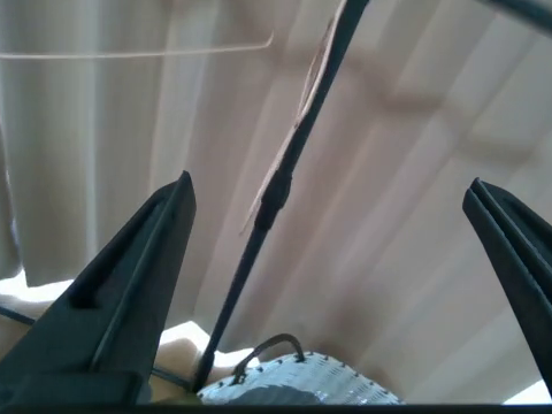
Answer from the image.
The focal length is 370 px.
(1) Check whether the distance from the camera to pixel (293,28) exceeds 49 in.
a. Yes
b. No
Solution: b.
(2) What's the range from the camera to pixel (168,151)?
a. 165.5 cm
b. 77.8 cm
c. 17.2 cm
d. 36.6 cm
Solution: b.
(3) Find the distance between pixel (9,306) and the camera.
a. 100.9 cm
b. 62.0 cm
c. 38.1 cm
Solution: a.
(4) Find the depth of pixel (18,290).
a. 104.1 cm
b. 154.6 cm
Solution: a.
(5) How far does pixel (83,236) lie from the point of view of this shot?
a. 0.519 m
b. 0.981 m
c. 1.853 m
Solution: b.
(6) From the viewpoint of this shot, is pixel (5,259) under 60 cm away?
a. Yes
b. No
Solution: b.
